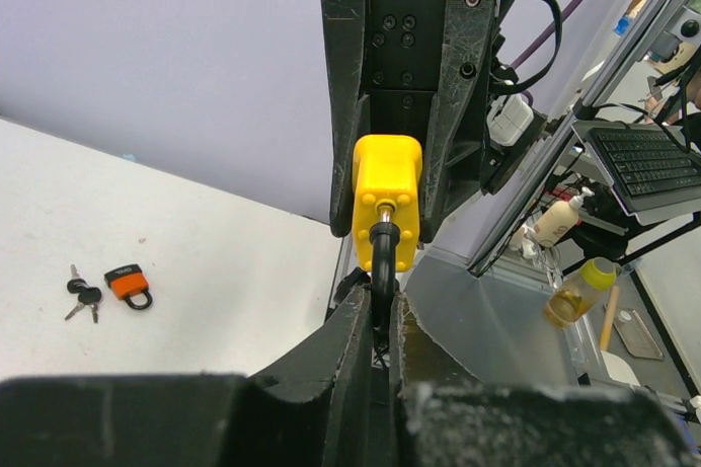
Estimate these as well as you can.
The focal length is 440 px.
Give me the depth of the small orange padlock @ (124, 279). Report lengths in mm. 620 mm.
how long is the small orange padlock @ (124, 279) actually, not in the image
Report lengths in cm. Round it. 7 cm.
